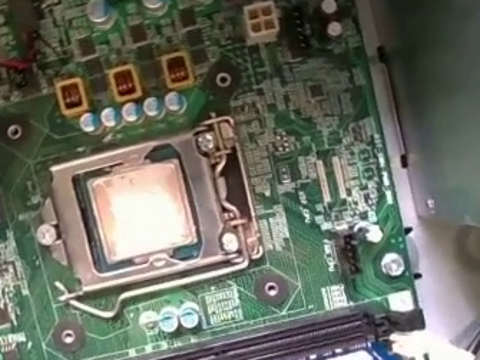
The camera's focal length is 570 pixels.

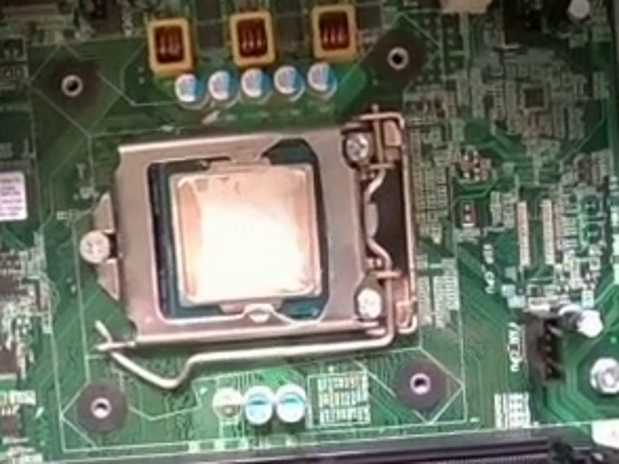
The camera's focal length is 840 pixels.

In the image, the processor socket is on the left.
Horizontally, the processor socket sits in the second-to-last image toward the left.
